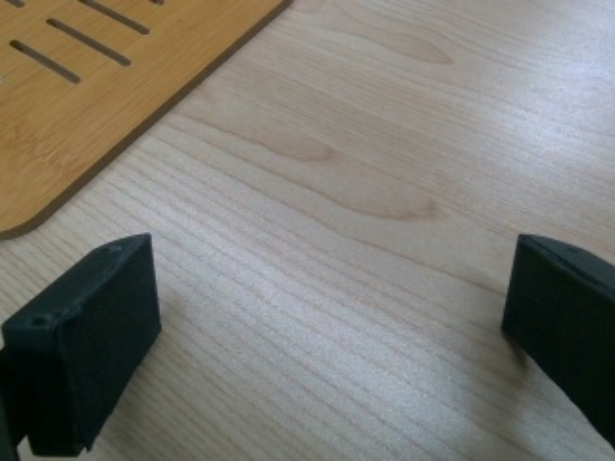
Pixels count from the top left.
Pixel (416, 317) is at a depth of 10.1 centimetres.
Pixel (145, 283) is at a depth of 8.1 centimetres.
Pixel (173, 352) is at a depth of 9.6 centimetres.
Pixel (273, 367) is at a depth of 9.5 centimetres.
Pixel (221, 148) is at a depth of 12.5 centimetres.
